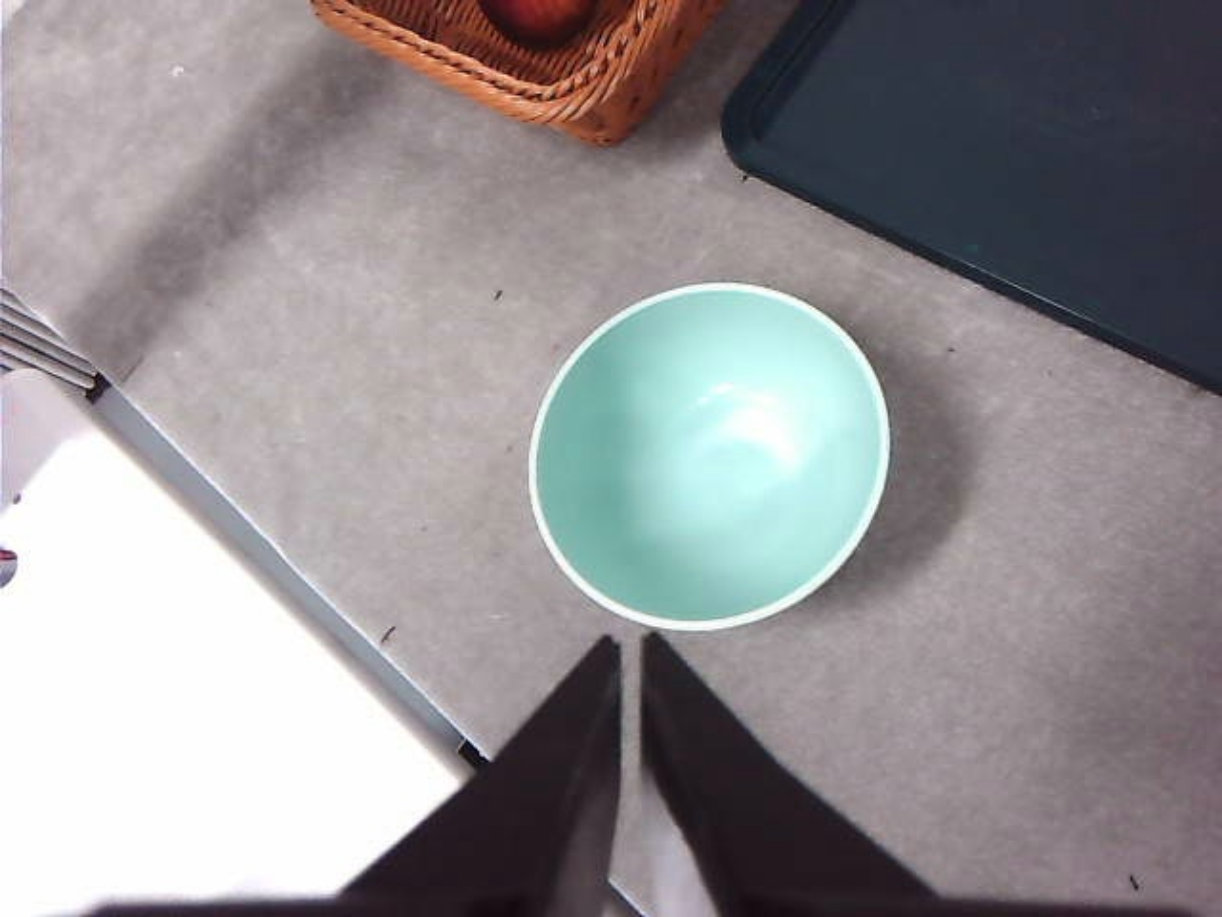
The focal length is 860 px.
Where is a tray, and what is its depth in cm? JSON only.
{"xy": [1012, 151], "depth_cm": 33.4}
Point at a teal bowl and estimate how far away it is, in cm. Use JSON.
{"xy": [713, 455], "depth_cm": 33.7}
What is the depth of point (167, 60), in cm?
53.6
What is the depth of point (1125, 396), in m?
0.296
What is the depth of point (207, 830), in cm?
35.4
